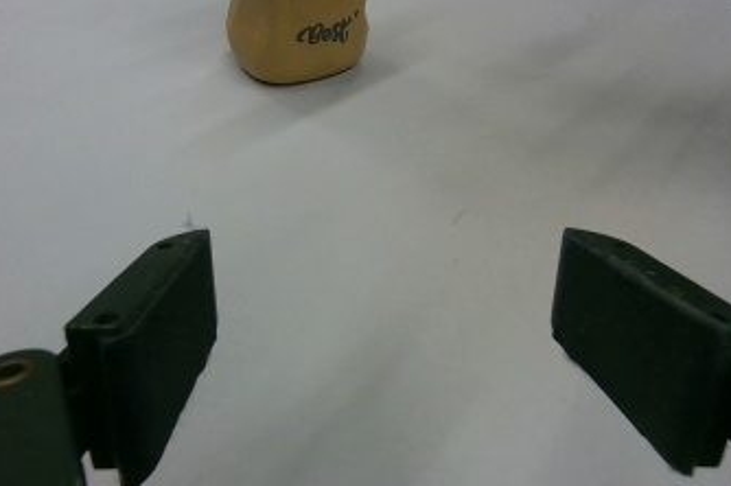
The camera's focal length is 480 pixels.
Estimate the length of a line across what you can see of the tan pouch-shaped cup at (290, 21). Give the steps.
True size ≈ 7.8 cm
Endpoints: (228, 21), (366, 21)
Size in pixels = 366 - 228 = 138 px
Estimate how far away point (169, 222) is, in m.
0.203
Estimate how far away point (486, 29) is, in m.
0.356
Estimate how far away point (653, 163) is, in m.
0.263
